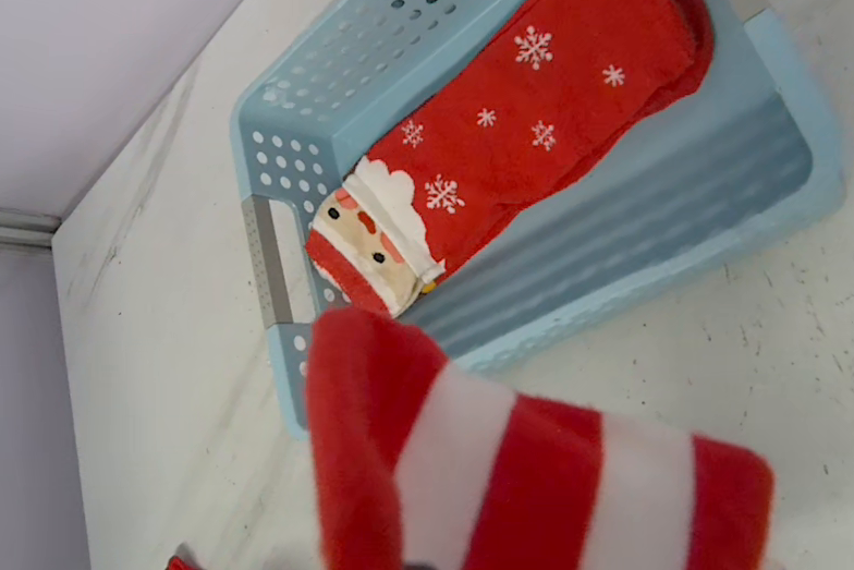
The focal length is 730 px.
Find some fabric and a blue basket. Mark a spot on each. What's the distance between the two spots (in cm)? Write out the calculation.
Fabric: pixel (605, 47), depth ≈ 37.2 cm
Blue basket: pixel (720, 174), depth ≈ 34.8 cm
Gap across the image ≈ 7.7 cm
Depth gap = 37.2 − 34.8 = 2.4 cm
Straight-line distance = √(gap across the image² + depth gap²) = √(7.7² + 2.4²) = 8.1 cm
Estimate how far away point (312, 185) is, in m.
0.491
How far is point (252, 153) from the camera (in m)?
0.468
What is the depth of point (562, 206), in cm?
39.8
